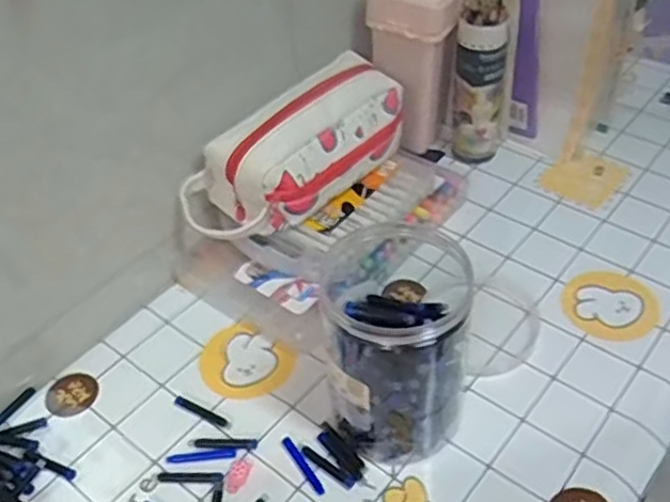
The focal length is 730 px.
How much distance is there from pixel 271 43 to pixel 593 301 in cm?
37.1

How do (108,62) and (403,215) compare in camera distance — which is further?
(403,215)

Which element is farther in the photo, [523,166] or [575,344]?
[523,166]

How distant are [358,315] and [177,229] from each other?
21.5 cm

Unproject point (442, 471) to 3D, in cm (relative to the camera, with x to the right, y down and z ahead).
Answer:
(7.8, 15.9, 52.8)

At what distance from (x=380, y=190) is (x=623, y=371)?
0.265 m

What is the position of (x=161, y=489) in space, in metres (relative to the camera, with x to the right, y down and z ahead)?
(-0.124, 0.172, 0.530)

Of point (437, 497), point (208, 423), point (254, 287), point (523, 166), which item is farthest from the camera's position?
point (523, 166)

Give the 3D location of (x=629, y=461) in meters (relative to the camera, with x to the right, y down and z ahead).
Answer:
(0.217, 0.155, 0.536)

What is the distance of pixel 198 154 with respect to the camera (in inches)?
25.63

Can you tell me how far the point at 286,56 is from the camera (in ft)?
2.268

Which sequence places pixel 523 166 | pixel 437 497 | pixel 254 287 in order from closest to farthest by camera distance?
pixel 437 497 < pixel 254 287 < pixel 523 166

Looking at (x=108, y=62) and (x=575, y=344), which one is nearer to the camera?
(x=108, y=62)

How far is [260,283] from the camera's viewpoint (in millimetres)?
644

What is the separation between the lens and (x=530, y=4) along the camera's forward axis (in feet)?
2.312

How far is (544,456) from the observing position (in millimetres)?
536

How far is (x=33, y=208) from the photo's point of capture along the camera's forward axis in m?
0.546

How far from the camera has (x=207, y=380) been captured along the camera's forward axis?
1.966ft

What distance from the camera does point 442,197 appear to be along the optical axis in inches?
28.77

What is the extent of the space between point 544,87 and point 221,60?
1.103ft

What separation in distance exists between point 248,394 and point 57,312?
0.561ft

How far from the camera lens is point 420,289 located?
660mm

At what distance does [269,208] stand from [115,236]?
0.131m
